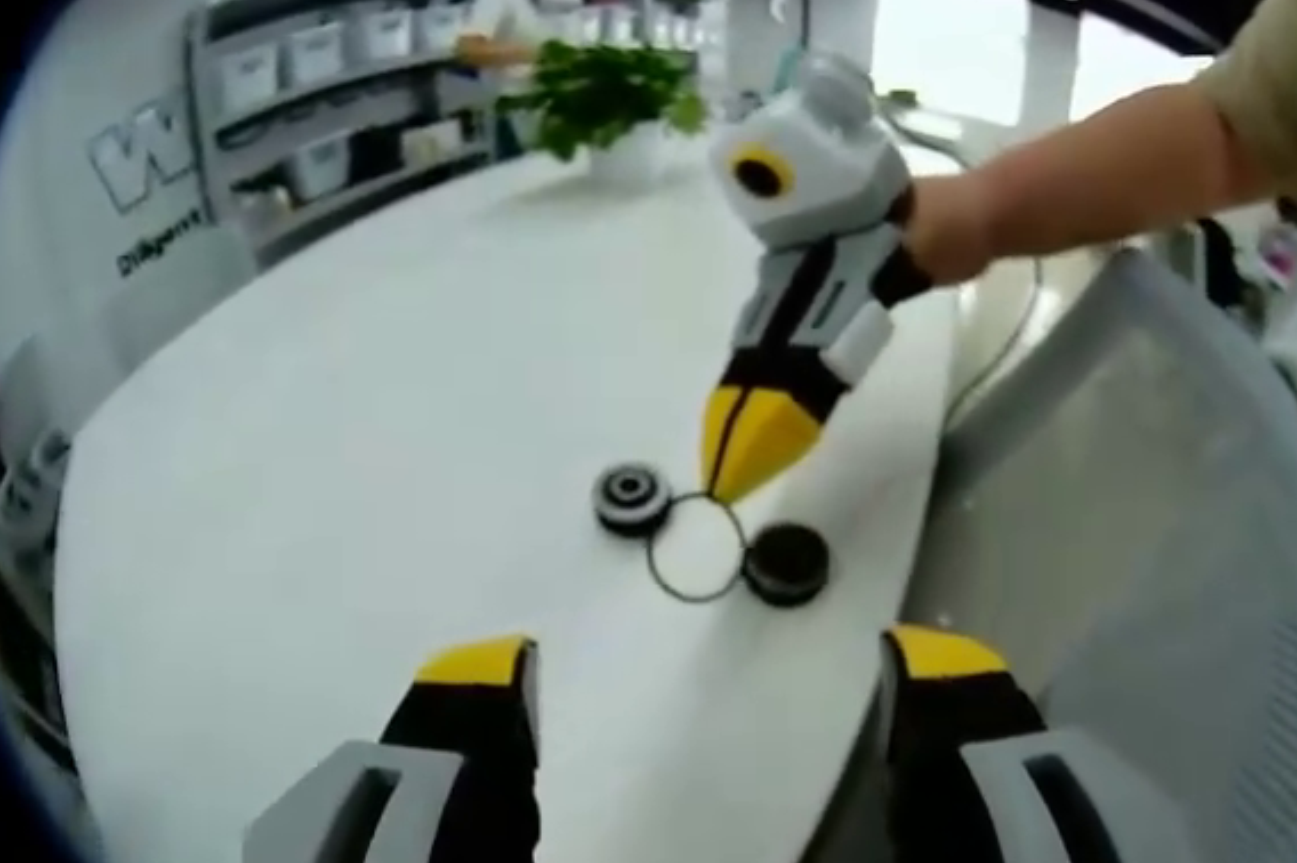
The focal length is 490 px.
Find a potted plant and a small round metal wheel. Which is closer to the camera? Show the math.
Potted plant: pixel (603, 99), depth ≈ 68.2 cm
Small round metal wheel: pixel (629, 494), depth ≈ 26.0 cm
Depths: 26.0 < 68.2
Closer to the camera: small round metal wheel
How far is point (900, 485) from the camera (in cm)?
28.6
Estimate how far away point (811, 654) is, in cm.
20.6
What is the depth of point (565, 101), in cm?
68.7
